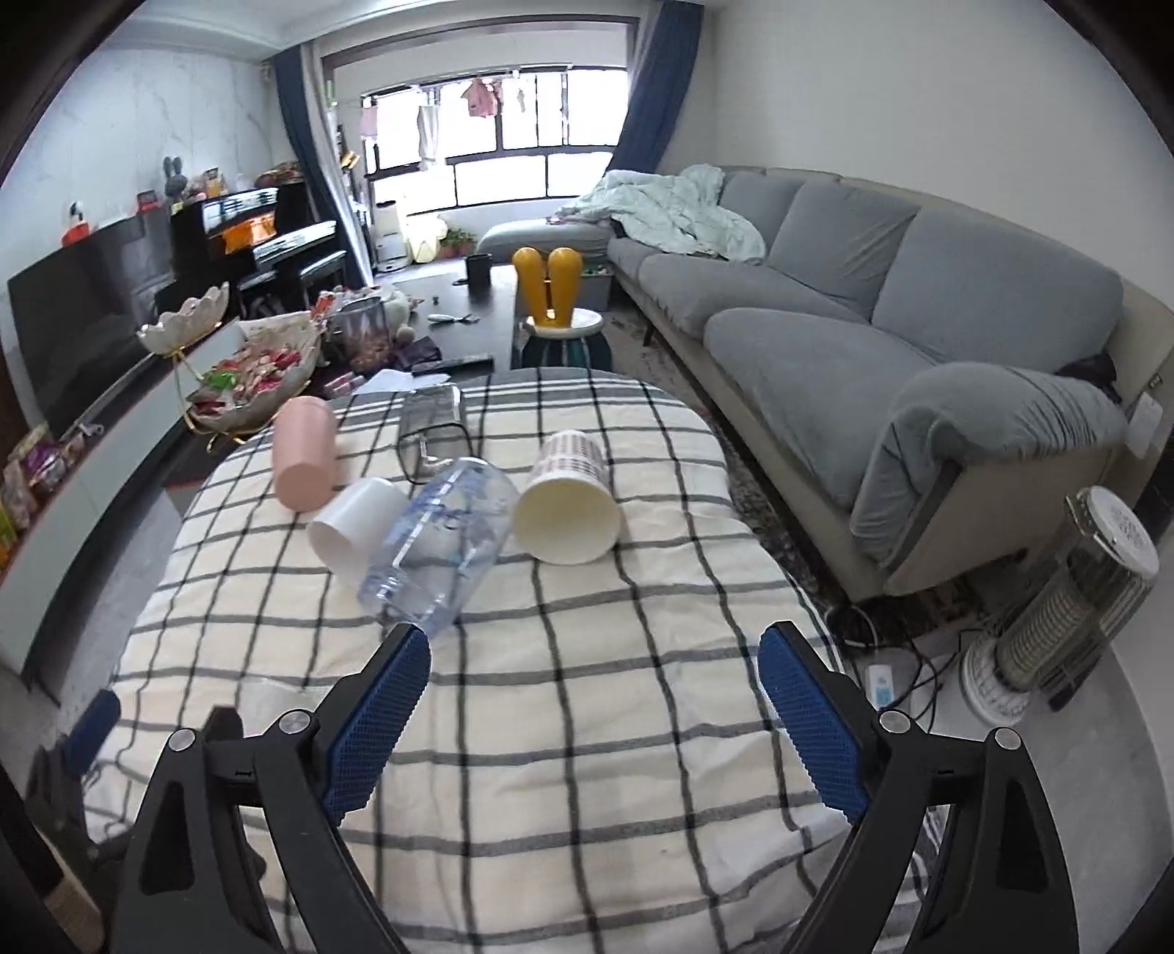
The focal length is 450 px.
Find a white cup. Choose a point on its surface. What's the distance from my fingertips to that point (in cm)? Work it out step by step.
Where the fingertips would meet: at (597, 630), depth ~ 12.9 cm
White cup: at (564, 514), depth ~ 29.7 cm
Forward = object depth - fingertip depth = 29.7 - 12.9 = 16.8 cm
Right of the fingertips ~ -2.0 cm
Down from the fingertips ~ -3.1 cm
Distance = sqrt(forward**2 + right**2 + down**2) = sqrt(16.8**2 + (-2.0)**2 + (-3.1)**2) = 17.2 cm
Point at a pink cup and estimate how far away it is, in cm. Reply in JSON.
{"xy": [303, 428], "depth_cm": 35.7}
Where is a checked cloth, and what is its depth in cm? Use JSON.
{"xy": [593, 776], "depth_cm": 20.7}
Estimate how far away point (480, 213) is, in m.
3.745
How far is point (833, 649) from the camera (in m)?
0.258
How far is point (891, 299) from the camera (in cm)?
103.4
